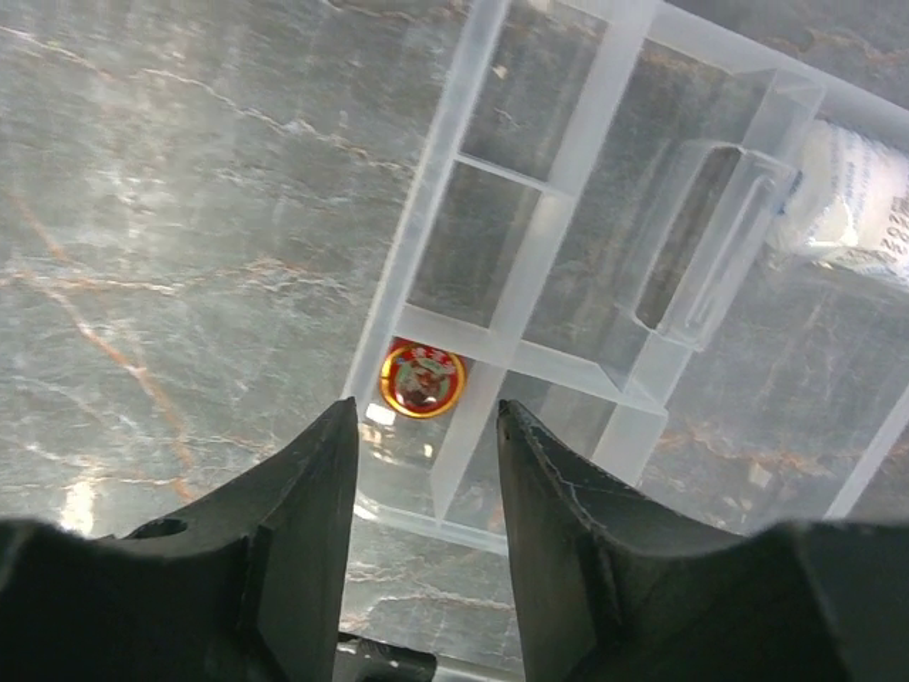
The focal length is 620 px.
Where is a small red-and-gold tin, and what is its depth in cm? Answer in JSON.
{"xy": [422, 378], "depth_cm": 18.1}
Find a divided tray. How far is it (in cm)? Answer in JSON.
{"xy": [431, 183], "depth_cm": 16.8}
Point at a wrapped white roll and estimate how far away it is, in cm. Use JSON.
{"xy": [892, 215], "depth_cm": 14.6}
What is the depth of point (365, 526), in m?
0.207
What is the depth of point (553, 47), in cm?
15.9
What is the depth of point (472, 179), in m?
0.169
